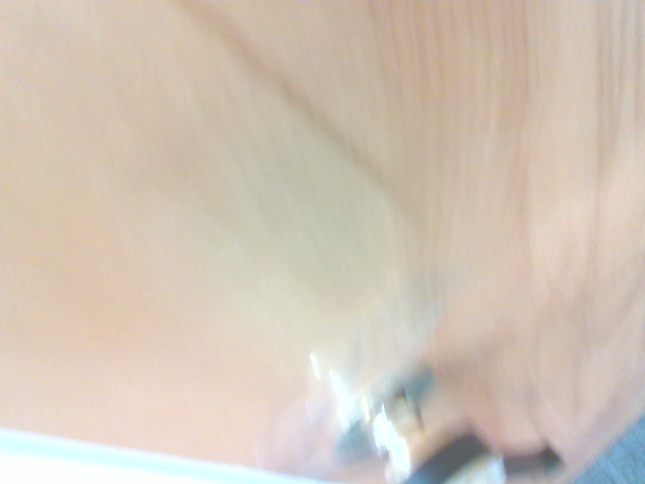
Looking through the camera, pixel (344, 198) is about 22 cm away.
The depth of pixel (326, 228) is 23 cm.
A straight line from pixel (344, 198) to pixel (344, 174) would be 1 cm long.
From the viewpoint of this photo, pixel (344, 174) is 21 cm away.
